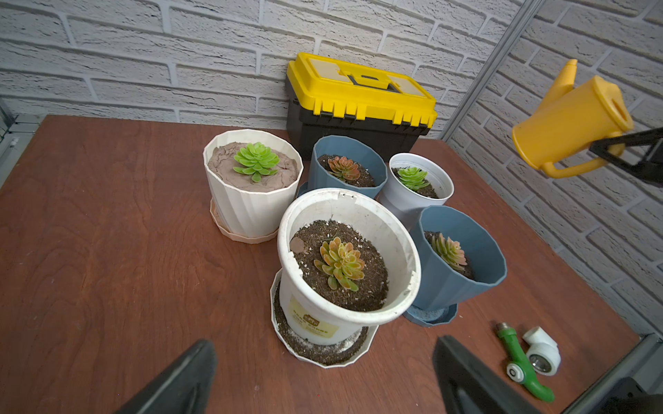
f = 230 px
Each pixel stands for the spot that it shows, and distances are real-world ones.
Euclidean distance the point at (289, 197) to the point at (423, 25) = 62.0 cm.
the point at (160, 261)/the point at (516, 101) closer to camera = The point at (160, 261).
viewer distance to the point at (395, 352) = 34.1 cm.
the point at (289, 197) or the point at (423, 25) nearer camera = The point at (289, 197).
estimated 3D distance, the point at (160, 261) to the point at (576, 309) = 82.4 cm.
